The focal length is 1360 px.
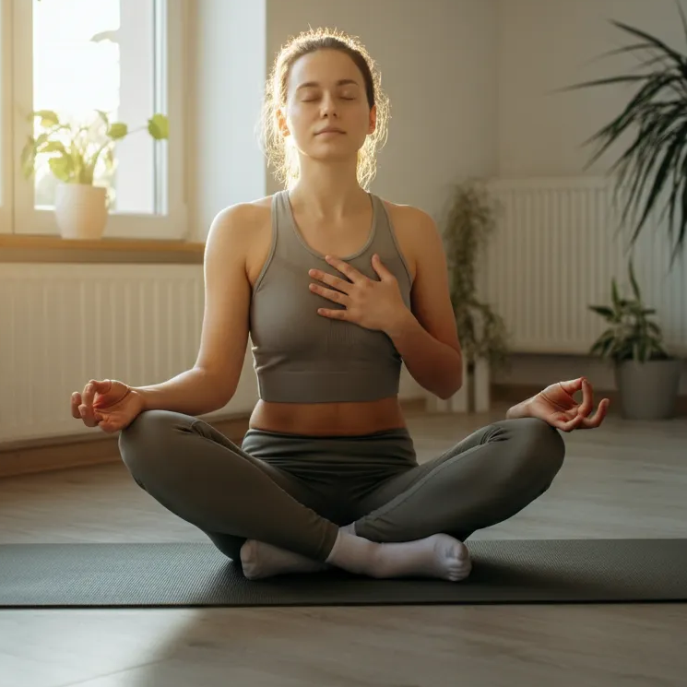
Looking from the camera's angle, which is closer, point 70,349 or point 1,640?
point 1,640

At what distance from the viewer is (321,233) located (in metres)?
2.34

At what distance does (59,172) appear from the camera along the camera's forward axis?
397 centimetres

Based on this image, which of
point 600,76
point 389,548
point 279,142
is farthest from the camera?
point 600,76

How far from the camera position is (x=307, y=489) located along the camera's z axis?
224cm

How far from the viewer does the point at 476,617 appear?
1.97 m

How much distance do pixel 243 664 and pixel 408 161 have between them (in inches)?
145

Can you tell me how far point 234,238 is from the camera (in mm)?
2333

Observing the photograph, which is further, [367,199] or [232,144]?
[232,144]

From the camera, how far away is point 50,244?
3.80 metres

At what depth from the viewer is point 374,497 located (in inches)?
88.5

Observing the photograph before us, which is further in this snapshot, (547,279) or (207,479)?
(547,279)

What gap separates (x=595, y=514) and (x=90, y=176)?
1.88m

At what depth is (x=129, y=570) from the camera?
2.30 m

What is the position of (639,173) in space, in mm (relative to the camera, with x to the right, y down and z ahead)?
(1005, -576, 4633)

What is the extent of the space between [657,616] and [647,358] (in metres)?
3.17

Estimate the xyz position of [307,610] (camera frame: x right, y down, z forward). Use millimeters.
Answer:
(-53, 394, 2013)

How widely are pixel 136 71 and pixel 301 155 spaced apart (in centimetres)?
222

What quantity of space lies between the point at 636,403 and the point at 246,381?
1540 mm

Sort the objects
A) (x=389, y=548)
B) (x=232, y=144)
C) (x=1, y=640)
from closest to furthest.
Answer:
1. (x=1, y=640)
2. (x=389, y=548)
3. (x=232, y=144)

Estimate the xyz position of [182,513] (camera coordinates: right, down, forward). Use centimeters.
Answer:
(-25, 26, 210)

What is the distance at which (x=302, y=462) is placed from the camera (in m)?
2.26

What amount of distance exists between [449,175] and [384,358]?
3.26 meters
